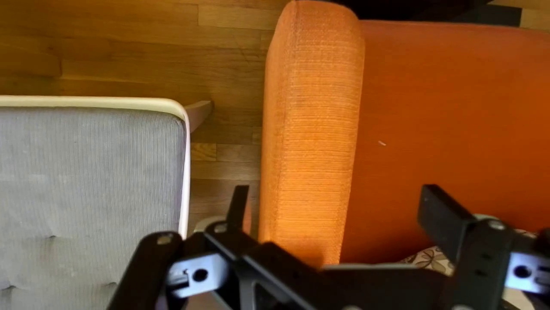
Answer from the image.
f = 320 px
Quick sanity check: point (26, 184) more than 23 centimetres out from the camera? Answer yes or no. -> yes
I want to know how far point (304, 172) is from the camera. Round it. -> 32 centimetres
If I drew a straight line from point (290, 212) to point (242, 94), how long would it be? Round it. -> 71 centimetres
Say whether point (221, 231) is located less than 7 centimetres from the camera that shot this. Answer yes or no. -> no
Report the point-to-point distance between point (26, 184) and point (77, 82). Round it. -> 59 centimetres
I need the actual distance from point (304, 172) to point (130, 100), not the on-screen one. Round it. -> 31 centimetres
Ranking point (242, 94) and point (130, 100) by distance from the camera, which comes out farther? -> point (242, 94)
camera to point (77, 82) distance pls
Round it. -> 97 centimetres
